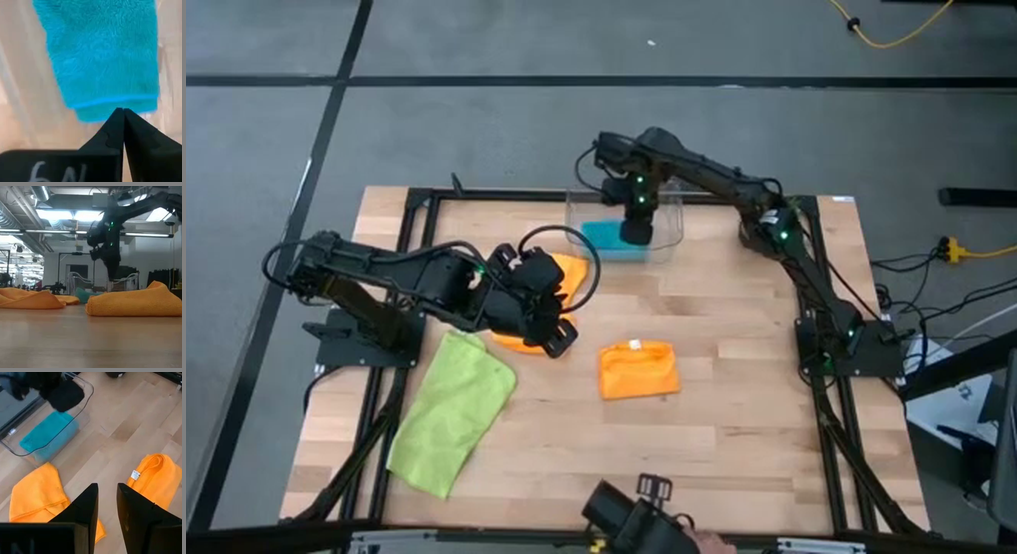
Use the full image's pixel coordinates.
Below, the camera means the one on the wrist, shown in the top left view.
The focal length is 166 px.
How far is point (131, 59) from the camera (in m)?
0.145
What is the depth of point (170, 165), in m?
0.048
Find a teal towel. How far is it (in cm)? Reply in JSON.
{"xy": [101, 48], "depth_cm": 14.0}
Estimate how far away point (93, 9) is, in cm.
13.0
